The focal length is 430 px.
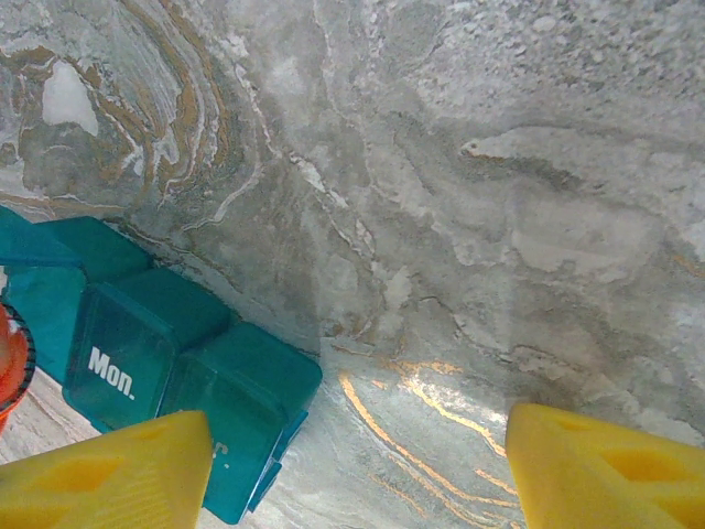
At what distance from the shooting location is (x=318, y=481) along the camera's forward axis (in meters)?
0.12

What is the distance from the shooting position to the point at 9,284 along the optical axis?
11.0cm

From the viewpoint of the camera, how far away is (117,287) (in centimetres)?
9.8

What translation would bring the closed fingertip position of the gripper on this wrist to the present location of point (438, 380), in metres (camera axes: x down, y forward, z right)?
(-0.009, 0.005, 0.018)

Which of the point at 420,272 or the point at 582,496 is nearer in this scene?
the point at 582,496

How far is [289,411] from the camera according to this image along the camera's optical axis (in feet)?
0.30

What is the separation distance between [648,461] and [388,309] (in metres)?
0.05

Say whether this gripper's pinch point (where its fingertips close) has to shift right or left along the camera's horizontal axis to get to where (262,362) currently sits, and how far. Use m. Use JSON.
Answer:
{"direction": "left", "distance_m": 0.022}

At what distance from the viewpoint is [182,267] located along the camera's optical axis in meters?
0.12

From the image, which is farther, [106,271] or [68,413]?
[68,413]

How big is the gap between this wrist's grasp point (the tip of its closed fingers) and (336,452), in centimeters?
2.6

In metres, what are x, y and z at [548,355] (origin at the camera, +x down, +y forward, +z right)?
(0.019, 0.088, 0.040)

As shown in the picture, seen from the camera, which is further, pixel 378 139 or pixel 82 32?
pixel 82 32

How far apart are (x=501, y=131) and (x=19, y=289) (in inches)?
4.77

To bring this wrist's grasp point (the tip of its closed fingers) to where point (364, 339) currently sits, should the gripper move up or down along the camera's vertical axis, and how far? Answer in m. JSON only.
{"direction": "up", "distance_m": 0.018}

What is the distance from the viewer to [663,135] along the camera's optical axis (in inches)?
2.84

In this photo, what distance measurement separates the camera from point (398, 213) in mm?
92

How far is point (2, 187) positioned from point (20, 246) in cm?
6.4

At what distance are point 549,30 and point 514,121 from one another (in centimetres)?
1.6

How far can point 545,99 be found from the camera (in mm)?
77

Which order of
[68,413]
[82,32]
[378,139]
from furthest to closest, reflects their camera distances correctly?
[68,413] > [82,32] > [378,139]

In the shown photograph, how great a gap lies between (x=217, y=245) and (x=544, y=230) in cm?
7.8

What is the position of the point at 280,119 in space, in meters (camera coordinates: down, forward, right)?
(-0.033, 0.097, -0.017)

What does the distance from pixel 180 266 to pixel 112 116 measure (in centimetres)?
4.4

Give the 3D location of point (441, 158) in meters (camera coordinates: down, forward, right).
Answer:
(-0.021, 0.086, 0.017)

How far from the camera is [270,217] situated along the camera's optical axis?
10.4cm

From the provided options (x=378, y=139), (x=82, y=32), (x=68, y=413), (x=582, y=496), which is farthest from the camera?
(x=68, y=413)
